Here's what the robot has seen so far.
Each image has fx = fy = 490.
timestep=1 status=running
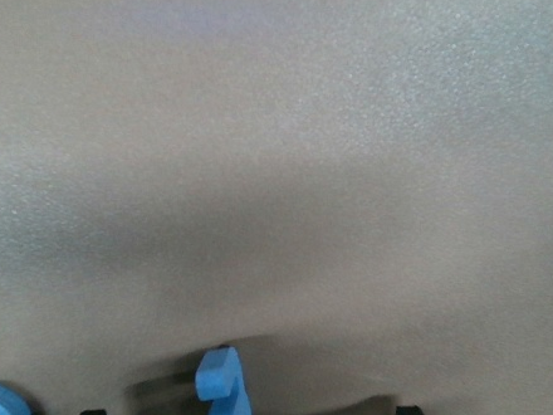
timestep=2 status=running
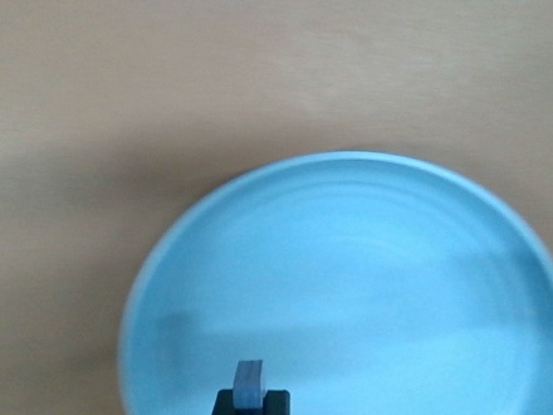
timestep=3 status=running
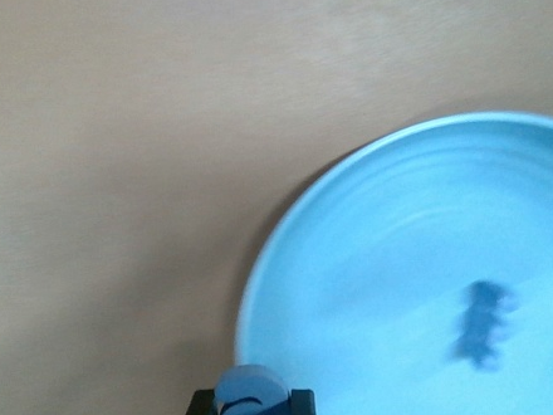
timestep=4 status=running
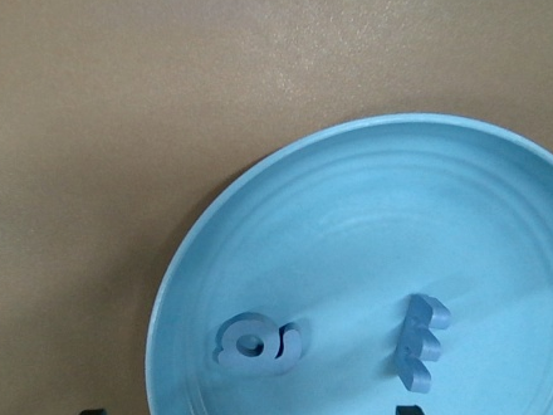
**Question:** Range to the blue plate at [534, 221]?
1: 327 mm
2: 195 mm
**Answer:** 2

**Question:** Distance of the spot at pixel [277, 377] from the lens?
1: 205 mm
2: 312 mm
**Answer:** 1

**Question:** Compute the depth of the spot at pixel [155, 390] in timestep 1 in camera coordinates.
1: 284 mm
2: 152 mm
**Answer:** 2

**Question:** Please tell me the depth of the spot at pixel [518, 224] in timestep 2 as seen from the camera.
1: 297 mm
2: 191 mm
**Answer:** 2

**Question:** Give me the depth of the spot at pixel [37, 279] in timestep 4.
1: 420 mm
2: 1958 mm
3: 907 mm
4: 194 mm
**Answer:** 4

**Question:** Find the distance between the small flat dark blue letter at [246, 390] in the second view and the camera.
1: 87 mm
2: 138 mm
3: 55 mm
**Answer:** 2

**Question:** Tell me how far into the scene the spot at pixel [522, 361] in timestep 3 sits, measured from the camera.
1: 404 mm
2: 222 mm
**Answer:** 2

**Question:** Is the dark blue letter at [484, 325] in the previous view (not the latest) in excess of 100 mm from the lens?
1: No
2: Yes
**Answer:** 2

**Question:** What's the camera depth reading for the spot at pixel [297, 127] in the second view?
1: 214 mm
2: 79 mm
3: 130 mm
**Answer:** 1

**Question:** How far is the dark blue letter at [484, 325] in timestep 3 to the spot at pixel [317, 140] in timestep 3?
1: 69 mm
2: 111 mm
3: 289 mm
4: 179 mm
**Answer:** 2

